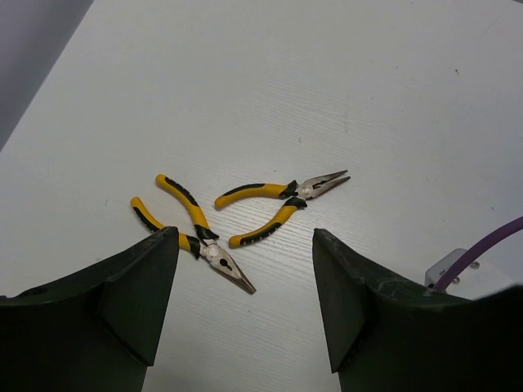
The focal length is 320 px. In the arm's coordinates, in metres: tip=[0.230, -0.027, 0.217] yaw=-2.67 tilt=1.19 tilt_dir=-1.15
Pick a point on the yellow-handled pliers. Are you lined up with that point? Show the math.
Yellow-handled pliers: pixel (218, 257)
Going straight down, the gripper lands at: (227, 270)
Error right in the picture ≈ -0.009 m
Error up in the picture ≈ 0.013 m
Picture right, in the arm's axes = (cos(yaw), sin(yaw)) = (cos(-2.67), sin(-2.67)) = (-0.891, -0.454)
Picture up, in the arm's axes = (-sin(yaw), cos(yaw)) = (0.454, -0.891)
Move = error right * picture right + error up * picture up = -0.009 * (-0.891, -0.454) + 0.013 * (0.454, -0.891) = (0.014, -0.007) m
New position = tip + move = (0.230, -0.027) + (0.014, -0.007) = (0.244, -0.034) m
Length of the move = sqrt(0.014^2 + (-0.007)^2) = 0.016 m
Lined up (within 0.02 m)? 0.016 < 0.02, so yes
